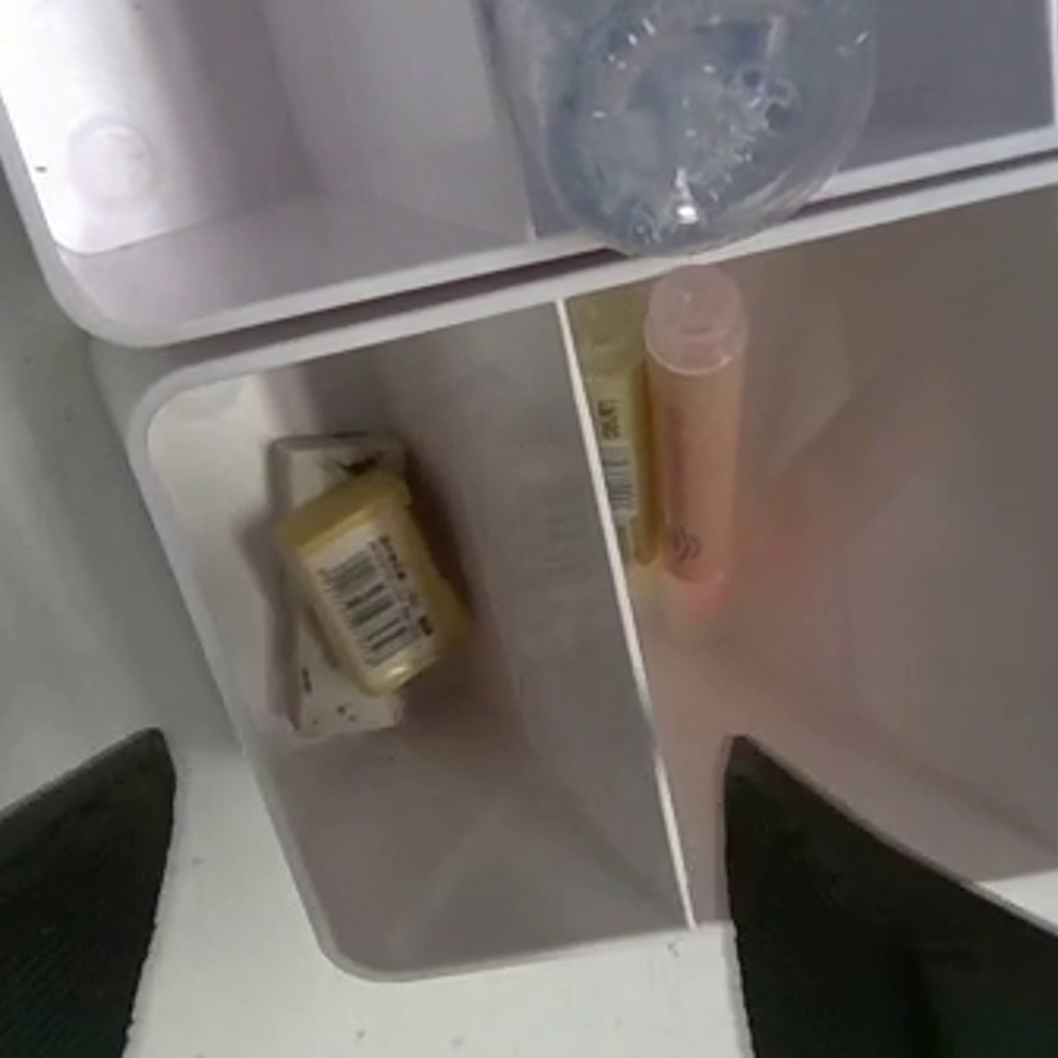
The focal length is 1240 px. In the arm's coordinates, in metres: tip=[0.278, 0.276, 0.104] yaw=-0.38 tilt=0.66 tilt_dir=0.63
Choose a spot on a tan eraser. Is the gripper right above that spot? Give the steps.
Tan eraser: at (354, 580)
Where the gripper would land: (295, 583)
Gap right in the image ≈ 0.010 m
Gap up in the image ≈ 0.001 m
Image right, in the arm's axes = (cos(yaw), sin(yaw)) = (cos(-0.38), sin(-0.38)) = (0.929, -0.371)
Image up, in the arm's axes = (-sin(yaw), cos(yaw)) = (0.371, 0.929)
Move = gap right × image right + gap up × image up = 0.010 × (0.929, -0.371) + 0.001 × (0.371, 0.929) = (0.010, -0.003) m
Target = tip + move = (0.278, 0.276) + (0.010, -0.003) = (0.288, 0.273) m
Length of the move = √(0.010² + (-0.003)²) = 0.010 m
Lined up (within 0.02 m)? 0.010 < 0.02, so yes
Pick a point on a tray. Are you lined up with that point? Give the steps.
Tray: at (640, 732)
Where the gripper would land: (295, 583)
Gap right in the image ≈ 0.029 m
Gap up in the image ≈ -0.002 m
Image right, in the arm's axes = (cos(yaw), sin(yaw)) = (cos(-0.38), sin(-0.38)) = (0.929, -0.371)
Image up, in the arm's axes = (-sin(yaw), cos(yaw)) = (0.371, 0.929)
Move = gap right × image right + gap up × image up = 0.029 × (0.929, -0.371) + (-0.002) × (0.371, 0.929) = (0.026, -0.013) m
Target = tip + move = (0.278, 0.276) + (0.026, -0.013) = (0.304, 0.263) m
Length of the move = √(0.026² + (-0.013)²) = 0.029 m
Lined up (within 0.02 m)? 0.029 ≥ 0.02, so no
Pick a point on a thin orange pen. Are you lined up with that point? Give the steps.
Thin orange pen: at (688, 432)
Where the gripper would land: (295, 583)
Gap right in the image ≈ 0.035 m
Gap up in the image ≈ 0.037 m
Image right, in the arm's axes = (cos(yaw), sin(yaw)) = (cos(-0.38), sin(-0.38)) = (0.929, -0.371)
Image up, in the arm's axes = (-sin(yaw), cos(yaw)) = (0.371, 0.929)
Move = gap right × image right + gap up × image up = 0.035 × (0.929, -0.371) + 0.037 × (0.371, 0.929) = (0.046, 0.021) m
Target = tip + move = (0.278, 0.276) + (0.046, 0.021) = (0.324, 0.297) m
Length of the move = √(0.046² + 0.021²) = 0.051 m
Lined up (within 0.02 m)? 0.051 ≥ 0.02, so no
